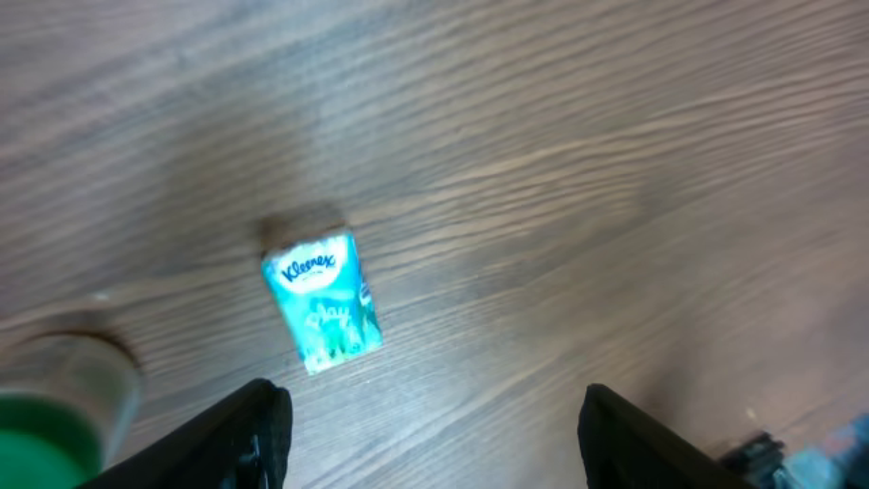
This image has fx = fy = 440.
Q: From this vantage point, how far off is the pale green packet @ (312, 272)?
A: 24.3 cm
Q: gripper axis vs the pale green packet @ (312, 272): inside 3.3 cm? (Y/N)
A: N
